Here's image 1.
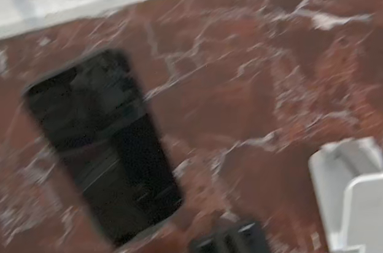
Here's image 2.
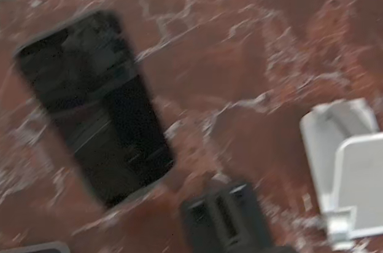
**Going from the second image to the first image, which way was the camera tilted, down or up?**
up

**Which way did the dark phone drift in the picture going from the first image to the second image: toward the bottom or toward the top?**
toward the top

